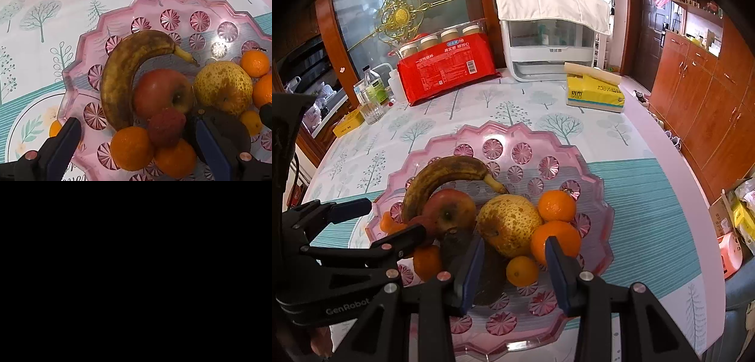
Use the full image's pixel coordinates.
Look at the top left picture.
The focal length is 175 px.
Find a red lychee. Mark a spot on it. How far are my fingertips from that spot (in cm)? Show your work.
Where the fingertips would meet: pixel (136, 120), depth ~ 13.1 cm
Red lychee: pixel (166, 127), depth ~ 13.3 cm
Forward = object depth - fingertip depth = 13.3 - 13.1 = 0.2 cm
Right of the fingertips ~ 2.4 cm
Down from the fingertips ~ 0.7 cm
Distance = sqrt(forward**2 + right**2 + down**2) = sqrt(0.2**2 + 2.4**2 + 0.7**2) = 2.5 cm
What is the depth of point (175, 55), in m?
0.218
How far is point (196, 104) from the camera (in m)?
0.173
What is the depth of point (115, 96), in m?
0.160
